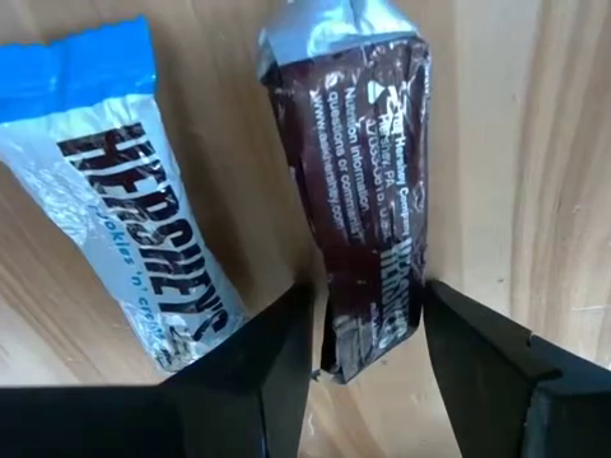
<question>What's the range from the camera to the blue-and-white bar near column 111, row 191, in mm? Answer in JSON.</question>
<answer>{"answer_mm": 74}</answer>
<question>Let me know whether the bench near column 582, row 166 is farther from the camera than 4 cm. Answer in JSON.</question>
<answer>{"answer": true}</answer>
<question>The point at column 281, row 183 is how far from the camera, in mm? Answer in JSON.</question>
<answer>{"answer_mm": 88}</answer>
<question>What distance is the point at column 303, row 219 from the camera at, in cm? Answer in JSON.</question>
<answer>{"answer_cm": 9.3}</answer>
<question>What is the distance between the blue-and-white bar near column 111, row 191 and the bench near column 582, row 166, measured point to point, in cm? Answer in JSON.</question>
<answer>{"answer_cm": 9.2}</answer>
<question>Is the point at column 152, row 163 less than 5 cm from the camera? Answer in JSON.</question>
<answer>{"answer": false}</answer>
